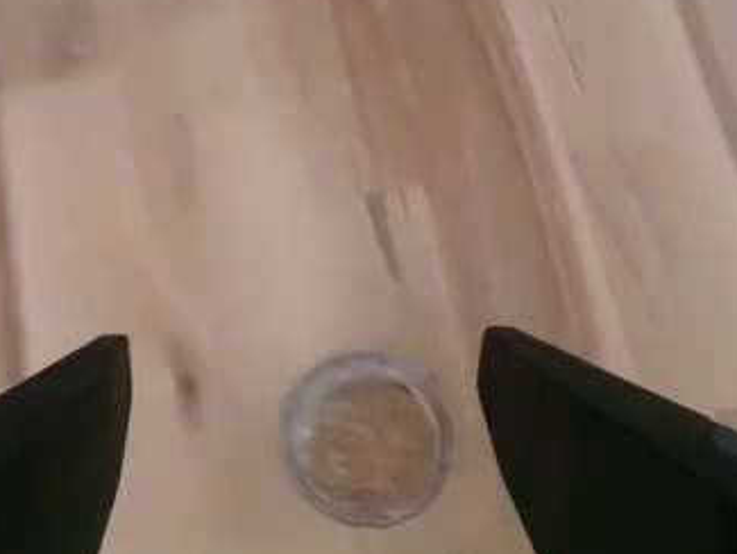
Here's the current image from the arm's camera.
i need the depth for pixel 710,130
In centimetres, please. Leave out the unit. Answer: 23.3
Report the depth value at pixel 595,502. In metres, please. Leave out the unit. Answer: 0.085
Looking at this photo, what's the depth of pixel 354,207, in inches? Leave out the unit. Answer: 9.1
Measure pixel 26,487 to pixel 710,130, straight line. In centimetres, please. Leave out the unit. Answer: 22.2
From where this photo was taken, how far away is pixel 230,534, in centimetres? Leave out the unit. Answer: 21.6
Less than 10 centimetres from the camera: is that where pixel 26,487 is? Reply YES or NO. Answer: YES
